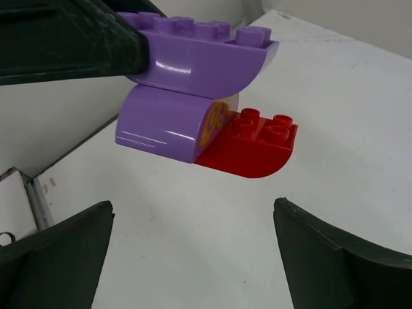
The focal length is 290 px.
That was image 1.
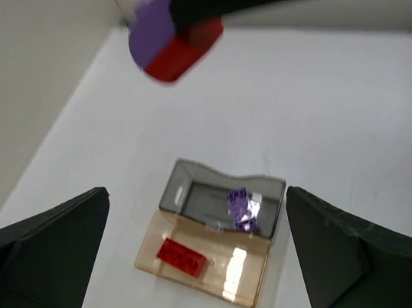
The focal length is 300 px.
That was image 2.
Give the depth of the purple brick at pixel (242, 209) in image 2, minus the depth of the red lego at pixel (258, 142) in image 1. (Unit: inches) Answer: 12.2
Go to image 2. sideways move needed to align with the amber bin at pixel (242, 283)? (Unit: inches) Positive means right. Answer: +2.2
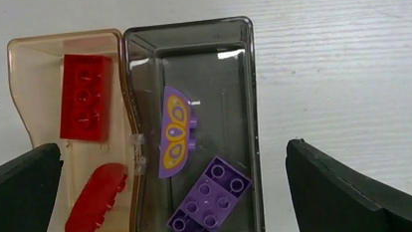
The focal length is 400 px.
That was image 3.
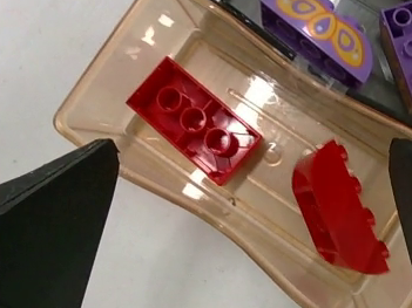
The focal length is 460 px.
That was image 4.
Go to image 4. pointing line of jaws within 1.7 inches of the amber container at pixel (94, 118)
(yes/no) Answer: no
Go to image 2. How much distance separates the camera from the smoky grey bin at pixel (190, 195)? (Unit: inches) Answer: 19.0
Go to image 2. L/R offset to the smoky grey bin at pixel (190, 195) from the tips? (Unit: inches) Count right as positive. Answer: -0.8
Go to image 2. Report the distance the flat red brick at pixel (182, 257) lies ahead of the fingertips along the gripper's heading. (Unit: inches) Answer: 3.0
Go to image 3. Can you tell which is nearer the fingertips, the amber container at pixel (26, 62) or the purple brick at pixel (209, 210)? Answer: purple brick
